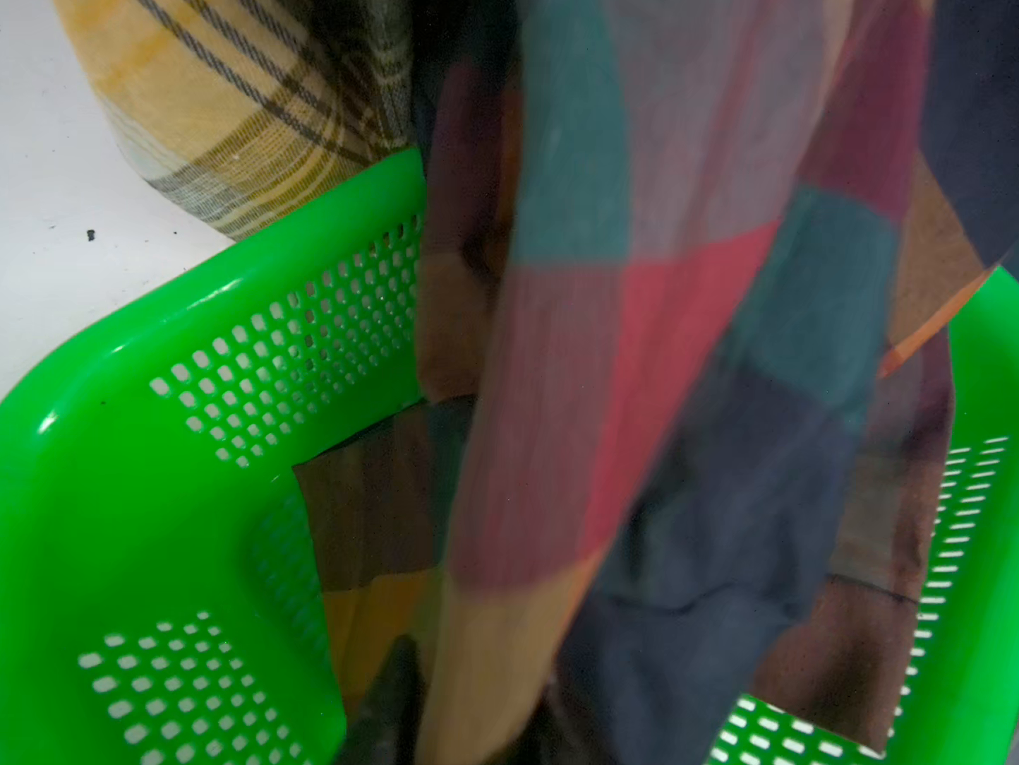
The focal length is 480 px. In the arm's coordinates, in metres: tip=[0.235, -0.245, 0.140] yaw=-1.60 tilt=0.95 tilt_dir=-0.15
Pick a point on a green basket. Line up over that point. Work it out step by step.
Green basket: pixel (63, 485)
Where the gripper would land: (476, 658)
Gap right in the image ≈ -0.110 m
Gap up in the image ≈ 0.040 m
Image right, in the arm's axes = (cos(yaw), sin(yaw)) = (cos(-1.60), sin(-1.60)) = (-0.029, -1.000)
Image up, in the arm's axes = (-sin(yaw), cos(yaw)) = (1.000, -0.029)
Move = gap right * image right + gap up * image up = -0.110 * (-0.029, -1.000) + 0.040 * (1.000, -0.029) = (0.043, 0.109) m
New position = tip + move = (0.235, -0.245) + (0.043, 0.109) = (0.278, -0.136) m
Distance to move = sqrt(0.043^2 + 0.109^2) = 0.117 m
Already lined up (within 0.02 m)? 0.117 >= 0.02, so no
